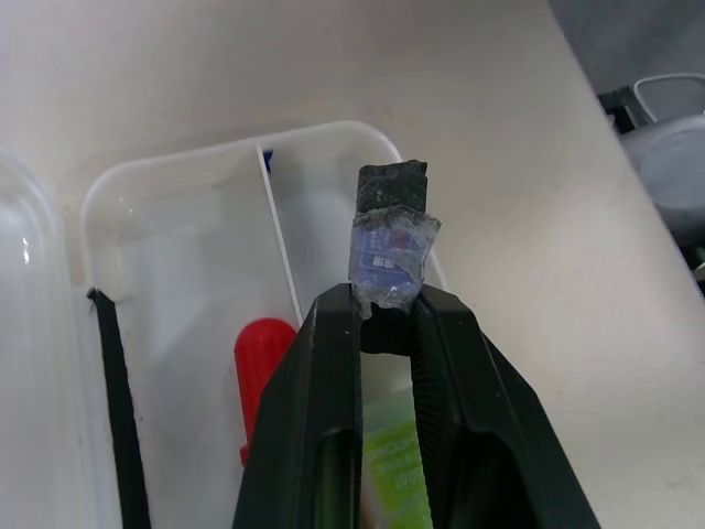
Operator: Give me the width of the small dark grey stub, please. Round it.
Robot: I'd say 2 centimetres.
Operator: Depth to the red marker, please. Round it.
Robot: I'd estimate 10 centimetres.
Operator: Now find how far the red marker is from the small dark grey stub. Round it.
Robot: ~5 centimetres
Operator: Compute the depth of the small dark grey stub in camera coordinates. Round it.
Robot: I'd say 9 centimetres.
